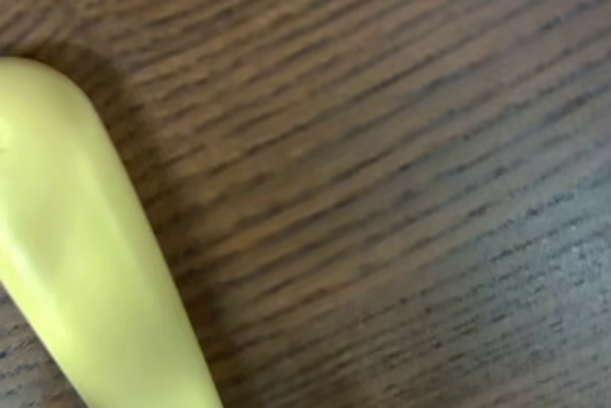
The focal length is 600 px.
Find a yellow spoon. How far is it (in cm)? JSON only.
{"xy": [28, 169], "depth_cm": 7.3}
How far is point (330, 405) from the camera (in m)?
0.102
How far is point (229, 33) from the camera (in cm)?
8.0
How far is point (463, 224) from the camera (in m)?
0.093
